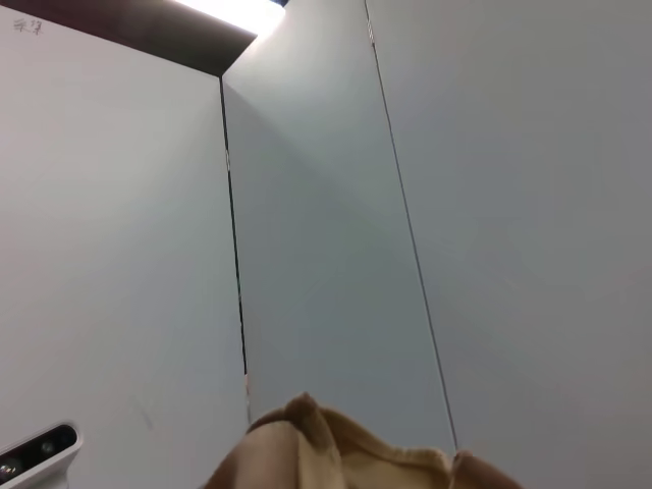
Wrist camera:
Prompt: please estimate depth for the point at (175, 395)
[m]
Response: The depth is 0.906 meters.

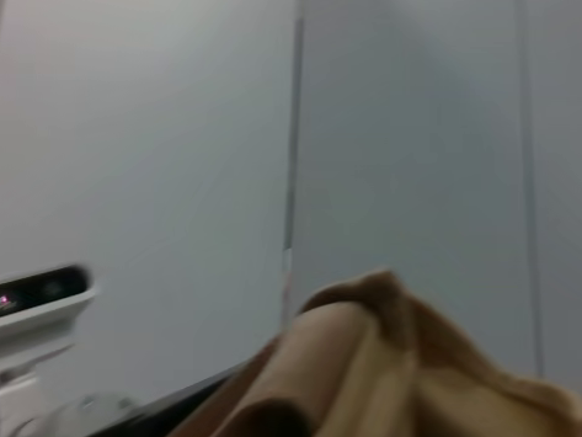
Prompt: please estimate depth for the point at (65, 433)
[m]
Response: The depth is 0.317 meters.

